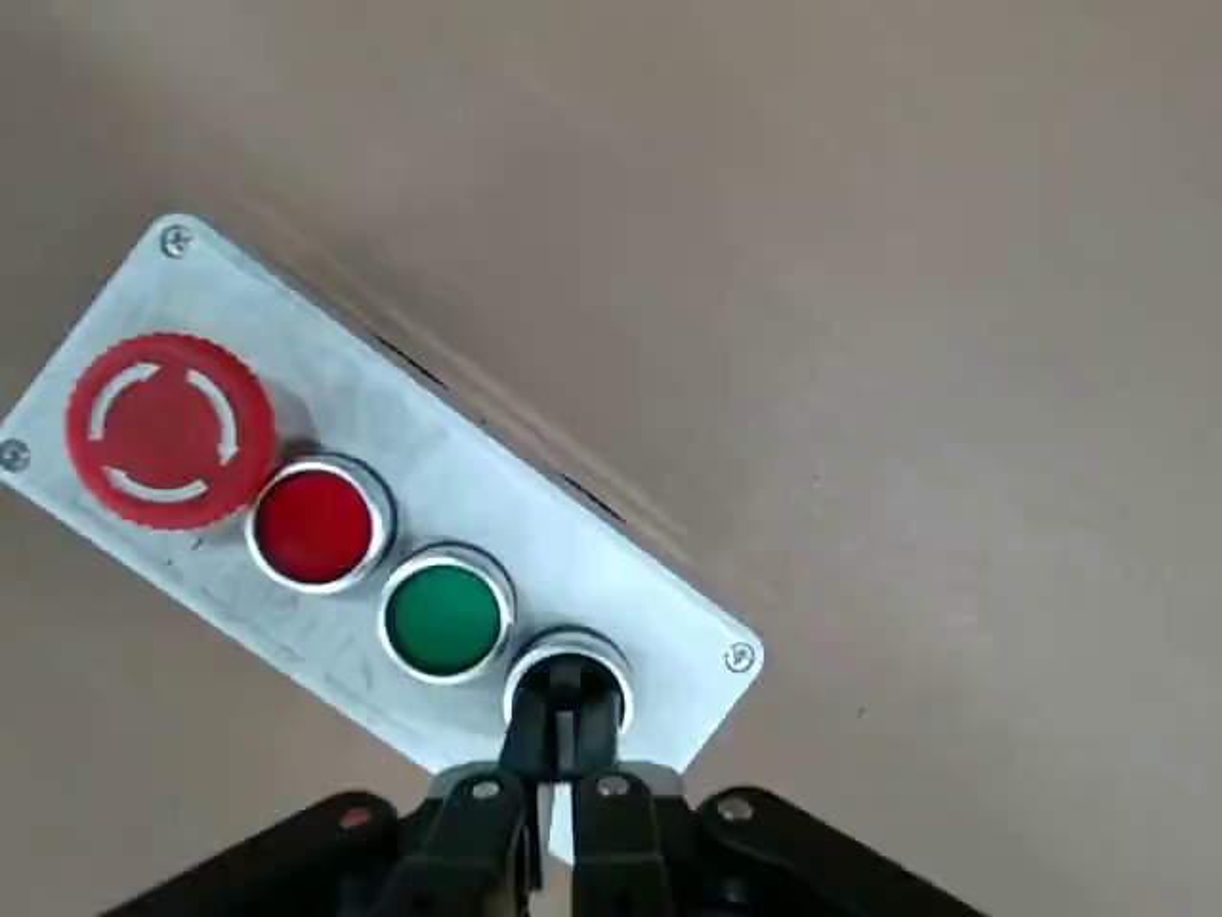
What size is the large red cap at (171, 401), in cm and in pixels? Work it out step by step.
Physical size ≈ 3.8 cm
Endpoints: (171, 333), (171, 528)
Apparent size = 528 - 333 = 195 px
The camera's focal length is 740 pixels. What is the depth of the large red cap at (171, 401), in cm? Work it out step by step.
Depth = focal length × physical size / apparent size = 740 × 3.8 / 195 = 14.4 cm
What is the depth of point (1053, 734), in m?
0.251
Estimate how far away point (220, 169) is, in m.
0.216
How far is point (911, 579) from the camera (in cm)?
24.2
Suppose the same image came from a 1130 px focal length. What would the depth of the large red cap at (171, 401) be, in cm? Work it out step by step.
Depth = focal length × physical size / apparent size = 1130 × 3.8 / 195 = 22.0 cm
